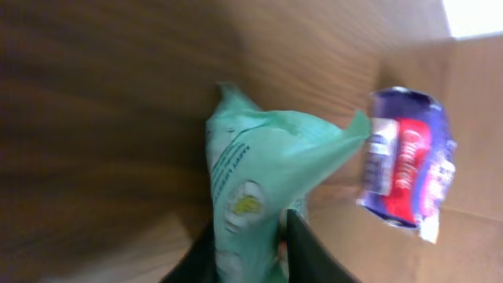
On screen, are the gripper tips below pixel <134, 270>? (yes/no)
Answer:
No
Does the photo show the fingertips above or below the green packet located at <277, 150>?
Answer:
Below
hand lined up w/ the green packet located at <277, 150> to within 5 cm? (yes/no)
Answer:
Yes
